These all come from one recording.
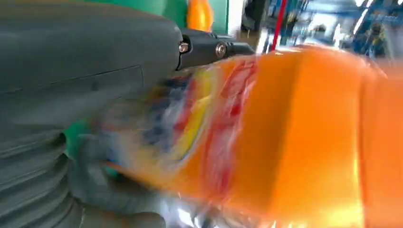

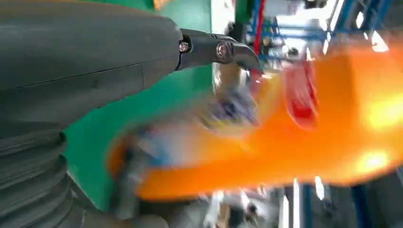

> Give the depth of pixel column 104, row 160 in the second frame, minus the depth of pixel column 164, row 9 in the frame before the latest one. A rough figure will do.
-10 cm
